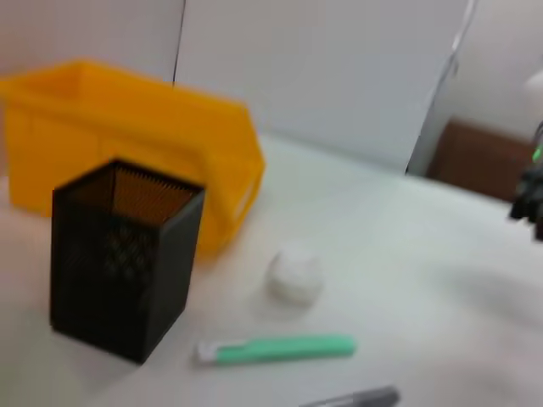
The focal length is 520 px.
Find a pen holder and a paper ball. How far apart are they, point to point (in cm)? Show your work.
Pen holder: pixel (123, 255), depth ≈ 31.2 cm
Paper ball: pixel (296, 275), depth ≈ 43.8 cm
Difference in the image plane ≈ 11.5 cm
Depth difference = 43.8 - 31.2 = 12.6 cm
Total distance = √(difference in the image plane² + depth difference²) = √(11.5² + 12.6²) = 17.1 cm
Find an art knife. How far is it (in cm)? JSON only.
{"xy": [276, 348], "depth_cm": 37.4}
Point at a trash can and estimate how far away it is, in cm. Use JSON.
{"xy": [137, 140], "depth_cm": 41.7}
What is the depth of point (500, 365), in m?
0.426
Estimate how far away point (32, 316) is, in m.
0.361
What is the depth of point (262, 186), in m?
0.647
